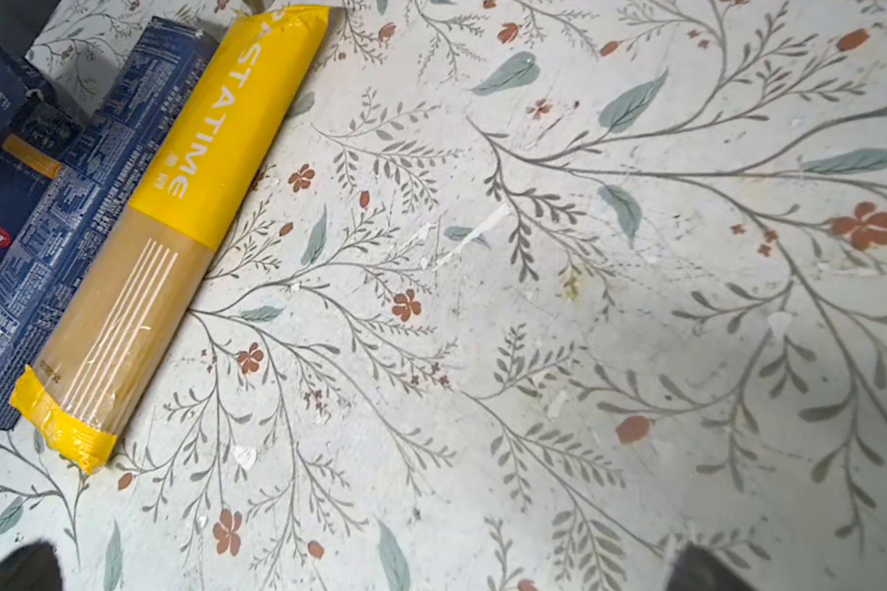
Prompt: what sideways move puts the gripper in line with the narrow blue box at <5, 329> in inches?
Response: 8.9 inches to the left

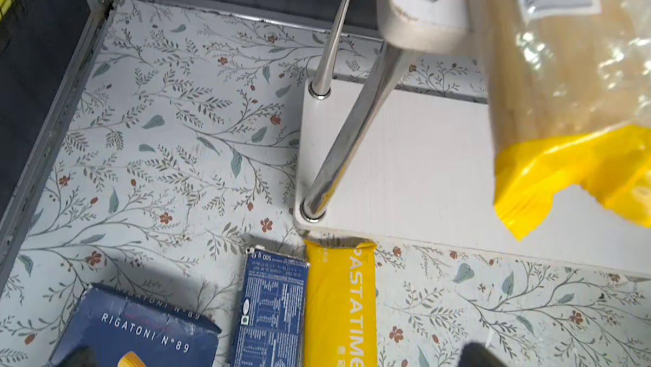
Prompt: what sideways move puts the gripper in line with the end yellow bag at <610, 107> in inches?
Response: 4.1 inches to the right

